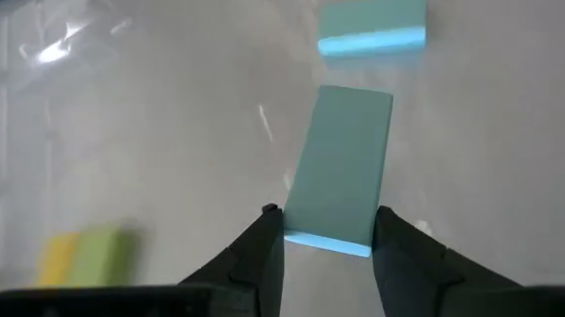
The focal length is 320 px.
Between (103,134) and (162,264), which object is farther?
(103,134)

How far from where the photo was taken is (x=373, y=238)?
0.094m

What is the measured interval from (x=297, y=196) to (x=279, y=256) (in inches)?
1.01

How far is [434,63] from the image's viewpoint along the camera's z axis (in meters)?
0.166

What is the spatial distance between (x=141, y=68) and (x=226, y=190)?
130 mm

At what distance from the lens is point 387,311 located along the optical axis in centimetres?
8.6

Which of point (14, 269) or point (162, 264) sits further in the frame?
point (14, 269)

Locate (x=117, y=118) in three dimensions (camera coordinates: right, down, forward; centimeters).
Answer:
(-11.9, -2.8, 23.7)

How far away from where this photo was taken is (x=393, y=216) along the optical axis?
0.311 feet

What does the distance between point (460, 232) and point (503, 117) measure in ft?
0.194

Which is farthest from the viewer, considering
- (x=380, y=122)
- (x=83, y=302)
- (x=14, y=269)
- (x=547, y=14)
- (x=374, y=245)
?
(x=14, y=269)

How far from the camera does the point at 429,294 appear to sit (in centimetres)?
6.3

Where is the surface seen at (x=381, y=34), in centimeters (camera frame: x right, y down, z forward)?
(5.3, -6.7, 17.1)

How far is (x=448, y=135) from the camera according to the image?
15.1cm

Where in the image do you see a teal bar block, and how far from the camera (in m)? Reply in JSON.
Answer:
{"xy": [337, 167], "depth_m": 0.109}

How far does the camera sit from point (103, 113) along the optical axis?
24.4 cm

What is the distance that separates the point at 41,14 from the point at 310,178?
35.6 centimetres

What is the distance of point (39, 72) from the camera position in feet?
0.956
